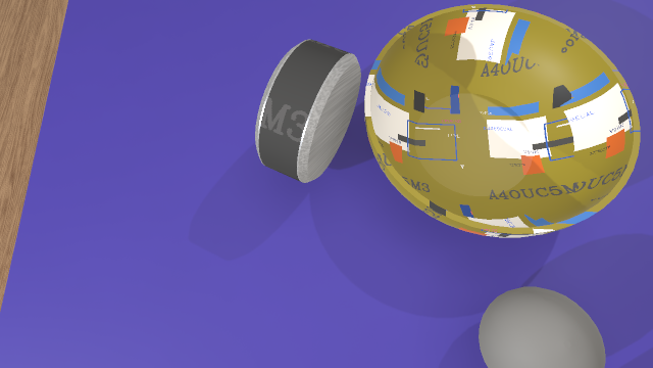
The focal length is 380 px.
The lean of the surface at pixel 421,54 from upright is 34°.
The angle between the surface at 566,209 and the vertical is 29°.
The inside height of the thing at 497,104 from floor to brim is 48 mm.
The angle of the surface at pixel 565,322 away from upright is 69°.
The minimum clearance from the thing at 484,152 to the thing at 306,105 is 6 mm.
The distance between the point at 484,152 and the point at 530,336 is 132 mm.
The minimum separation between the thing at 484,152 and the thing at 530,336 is 27 mm.
